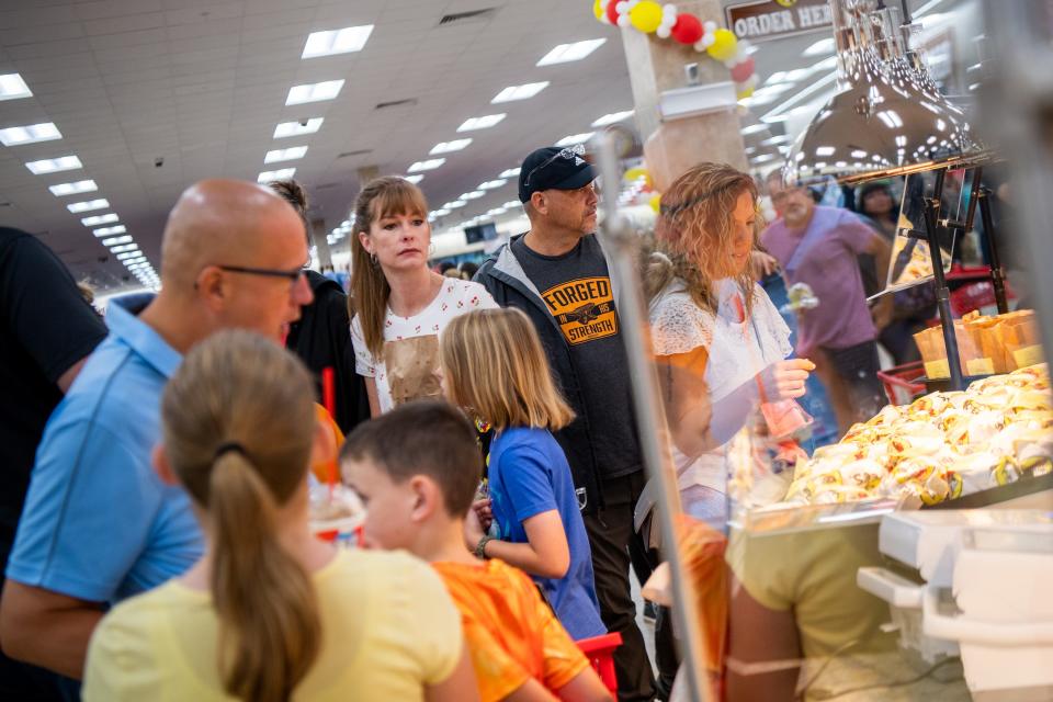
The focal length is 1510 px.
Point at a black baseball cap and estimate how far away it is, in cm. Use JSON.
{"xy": [554, 170], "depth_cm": 460.3}
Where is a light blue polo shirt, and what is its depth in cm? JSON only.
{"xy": [108, 478], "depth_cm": 256.0}
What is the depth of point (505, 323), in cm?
368.3
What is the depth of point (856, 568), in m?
2.70
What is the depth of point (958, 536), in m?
2.64
